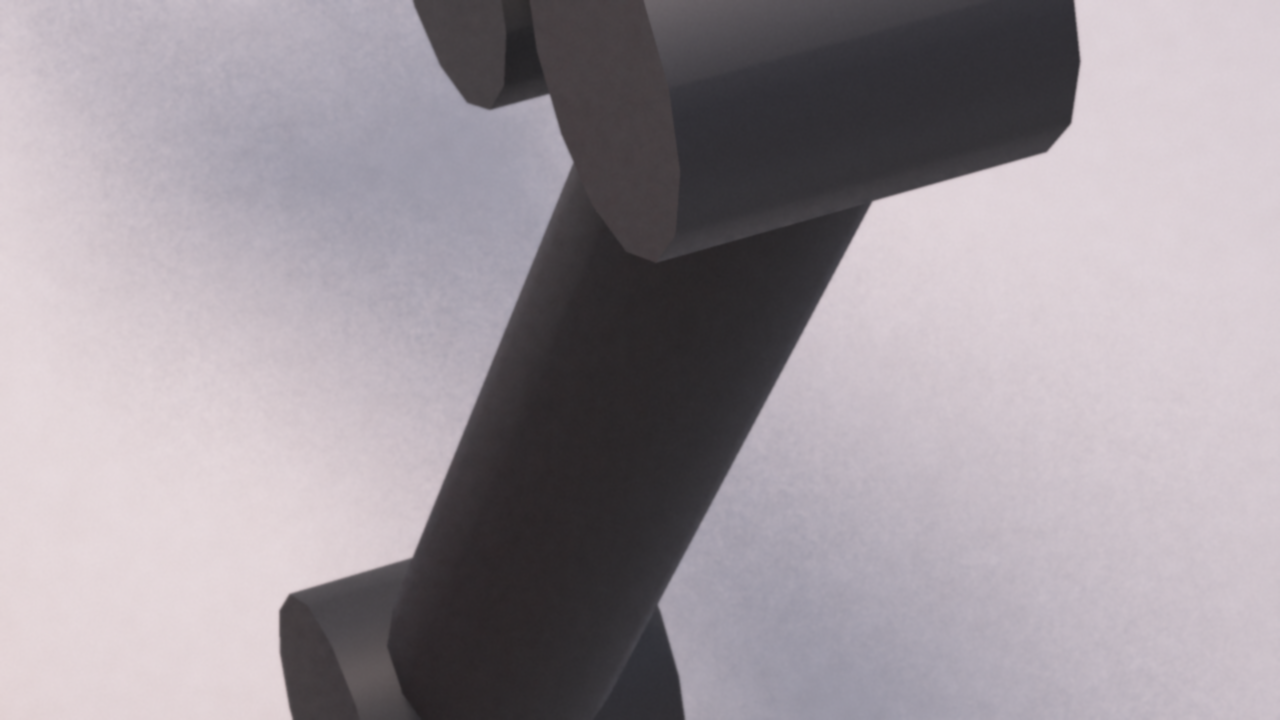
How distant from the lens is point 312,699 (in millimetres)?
1479

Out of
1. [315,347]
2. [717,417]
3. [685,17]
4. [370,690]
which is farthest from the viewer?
[315,347]

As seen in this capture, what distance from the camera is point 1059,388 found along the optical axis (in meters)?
1.70

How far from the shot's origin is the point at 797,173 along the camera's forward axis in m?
1.08

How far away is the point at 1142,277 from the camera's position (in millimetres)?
1723

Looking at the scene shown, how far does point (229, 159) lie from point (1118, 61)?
0.28 m

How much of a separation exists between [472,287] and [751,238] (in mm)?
559

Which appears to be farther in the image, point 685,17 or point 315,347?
point 315,347

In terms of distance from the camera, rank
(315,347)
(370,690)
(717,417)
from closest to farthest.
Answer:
(717,417) < (370,690) < (315,347)

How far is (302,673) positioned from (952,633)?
248 mm

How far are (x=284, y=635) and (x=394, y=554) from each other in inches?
6.14

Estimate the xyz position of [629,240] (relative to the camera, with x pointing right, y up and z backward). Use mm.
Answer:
(-2, 23, -1110)

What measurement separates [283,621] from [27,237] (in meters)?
0.24

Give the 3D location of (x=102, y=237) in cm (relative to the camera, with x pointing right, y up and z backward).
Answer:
(-16.0, 3.6, -168.3)

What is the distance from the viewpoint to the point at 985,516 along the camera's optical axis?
5.494ft

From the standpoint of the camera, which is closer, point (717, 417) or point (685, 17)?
point (685, 17)

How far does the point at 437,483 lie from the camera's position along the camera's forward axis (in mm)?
1656

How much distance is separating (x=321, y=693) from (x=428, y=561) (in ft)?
0.33

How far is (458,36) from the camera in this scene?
1.32 m

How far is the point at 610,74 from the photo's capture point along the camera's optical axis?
1.09 metres

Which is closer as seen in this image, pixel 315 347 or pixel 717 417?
pixel 717 417

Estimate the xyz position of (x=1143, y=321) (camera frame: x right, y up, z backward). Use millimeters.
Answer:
(152, 12, -1715)

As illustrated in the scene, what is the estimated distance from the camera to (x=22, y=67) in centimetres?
170.9
